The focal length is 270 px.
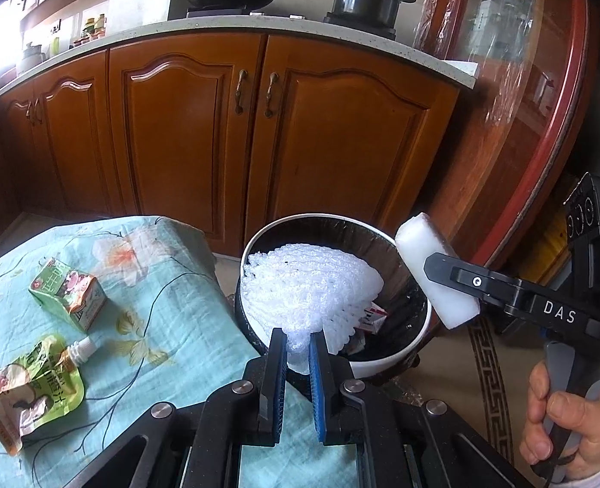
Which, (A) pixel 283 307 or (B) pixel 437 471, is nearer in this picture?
(B) pixel 437 471

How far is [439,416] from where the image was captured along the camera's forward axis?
5.8 centimetres

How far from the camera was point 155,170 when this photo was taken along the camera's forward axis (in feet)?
2.40

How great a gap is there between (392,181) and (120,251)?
657 mm

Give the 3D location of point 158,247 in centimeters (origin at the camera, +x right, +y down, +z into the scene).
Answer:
(-16.0, 0.2, 27.8)

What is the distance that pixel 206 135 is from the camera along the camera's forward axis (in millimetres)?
646

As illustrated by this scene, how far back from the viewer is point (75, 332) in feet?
0.60

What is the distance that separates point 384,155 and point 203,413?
688 mm

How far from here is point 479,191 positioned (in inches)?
21.68

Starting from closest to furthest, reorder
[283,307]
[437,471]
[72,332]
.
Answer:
1. [437,471]
2. [283,307]
3. [72,332]

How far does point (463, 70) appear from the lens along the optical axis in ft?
1.62

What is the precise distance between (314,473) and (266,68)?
684 millimetres

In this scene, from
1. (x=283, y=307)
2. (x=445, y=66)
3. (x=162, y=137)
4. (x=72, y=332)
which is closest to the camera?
(x=283, y=307)

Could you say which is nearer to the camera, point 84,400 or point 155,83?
point 84,400

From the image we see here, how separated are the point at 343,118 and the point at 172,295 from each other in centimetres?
54.6

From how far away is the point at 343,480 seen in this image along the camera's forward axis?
13.4 cm

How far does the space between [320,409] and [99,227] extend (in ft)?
1.22

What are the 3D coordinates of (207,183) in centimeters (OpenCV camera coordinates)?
(-26.9, -17.8, 75.0)

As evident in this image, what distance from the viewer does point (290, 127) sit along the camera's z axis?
24.22 inches

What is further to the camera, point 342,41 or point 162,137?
point 162,137

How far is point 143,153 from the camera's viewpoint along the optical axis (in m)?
0.70

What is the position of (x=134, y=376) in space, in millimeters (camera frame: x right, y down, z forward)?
(-132, 103, 167)

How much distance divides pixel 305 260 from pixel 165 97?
681mm
